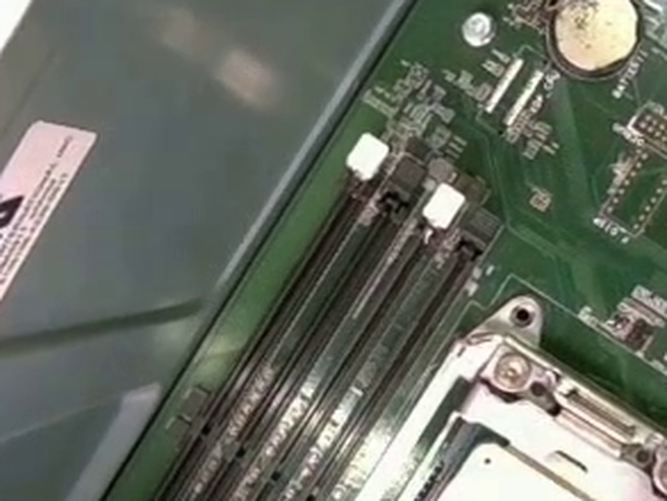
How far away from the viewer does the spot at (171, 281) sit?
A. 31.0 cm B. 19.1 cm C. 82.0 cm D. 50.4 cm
B
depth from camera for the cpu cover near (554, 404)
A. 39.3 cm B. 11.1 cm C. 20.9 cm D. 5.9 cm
C
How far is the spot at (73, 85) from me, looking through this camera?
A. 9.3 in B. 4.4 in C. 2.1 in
B
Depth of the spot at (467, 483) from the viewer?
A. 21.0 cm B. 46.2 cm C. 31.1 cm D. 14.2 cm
A
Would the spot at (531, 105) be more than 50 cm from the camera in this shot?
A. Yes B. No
B
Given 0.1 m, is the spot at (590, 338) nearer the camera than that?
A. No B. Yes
A
